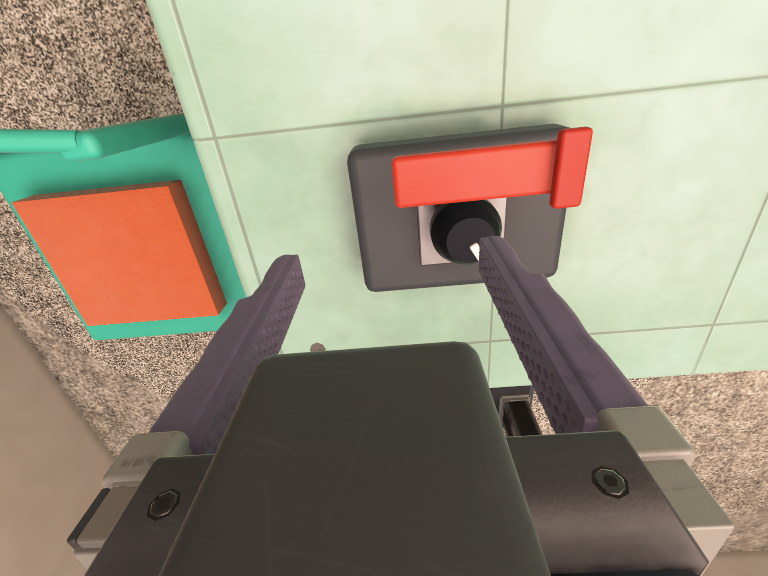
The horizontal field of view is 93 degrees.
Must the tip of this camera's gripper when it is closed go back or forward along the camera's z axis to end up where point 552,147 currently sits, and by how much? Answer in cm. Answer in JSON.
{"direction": "forward", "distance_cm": 7.8}

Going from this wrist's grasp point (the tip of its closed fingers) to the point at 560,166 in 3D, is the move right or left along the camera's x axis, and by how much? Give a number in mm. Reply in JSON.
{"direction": "right", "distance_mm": 115}

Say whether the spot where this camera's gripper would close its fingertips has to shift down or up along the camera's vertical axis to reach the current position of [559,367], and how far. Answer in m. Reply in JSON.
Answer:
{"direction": "down", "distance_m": 0.031}

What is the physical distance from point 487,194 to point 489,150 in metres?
0.030

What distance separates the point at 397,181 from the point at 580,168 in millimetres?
122

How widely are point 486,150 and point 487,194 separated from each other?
3.0 cm

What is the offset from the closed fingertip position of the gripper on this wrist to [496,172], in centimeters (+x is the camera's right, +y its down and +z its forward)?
(7.6, -6.9, 8.7)

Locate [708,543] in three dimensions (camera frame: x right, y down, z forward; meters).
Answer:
(0.052, 0.041, 0.058)

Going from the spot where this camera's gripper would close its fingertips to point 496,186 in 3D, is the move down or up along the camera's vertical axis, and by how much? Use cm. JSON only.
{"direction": "up", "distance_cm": 6.0}

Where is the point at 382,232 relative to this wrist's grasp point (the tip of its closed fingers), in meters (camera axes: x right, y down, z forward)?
(-0.004, -0.047, 0.217)

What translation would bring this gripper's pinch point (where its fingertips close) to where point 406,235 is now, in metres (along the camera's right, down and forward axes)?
(0.021, -0.044, 0.218)

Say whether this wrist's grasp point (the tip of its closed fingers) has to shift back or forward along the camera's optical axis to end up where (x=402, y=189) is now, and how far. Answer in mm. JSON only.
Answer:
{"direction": "forward", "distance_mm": 93}

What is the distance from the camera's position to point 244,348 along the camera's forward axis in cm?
10.8

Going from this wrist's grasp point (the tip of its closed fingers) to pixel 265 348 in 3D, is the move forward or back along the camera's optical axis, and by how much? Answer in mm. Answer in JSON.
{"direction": "back", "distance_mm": 49}

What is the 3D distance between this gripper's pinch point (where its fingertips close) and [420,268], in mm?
241

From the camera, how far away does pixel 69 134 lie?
1.304ft

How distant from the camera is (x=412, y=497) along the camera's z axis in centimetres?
3.2

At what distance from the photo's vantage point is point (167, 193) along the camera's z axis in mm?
660

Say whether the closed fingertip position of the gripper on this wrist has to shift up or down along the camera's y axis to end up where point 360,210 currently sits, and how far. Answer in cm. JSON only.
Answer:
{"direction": "up", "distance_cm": 6.7}

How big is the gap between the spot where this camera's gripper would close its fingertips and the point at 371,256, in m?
0.232
